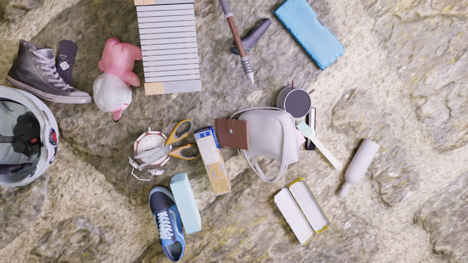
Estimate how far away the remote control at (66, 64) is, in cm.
94.1
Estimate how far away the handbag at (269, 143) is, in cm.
100.4
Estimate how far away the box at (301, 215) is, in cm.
110.6
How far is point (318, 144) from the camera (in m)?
1.053
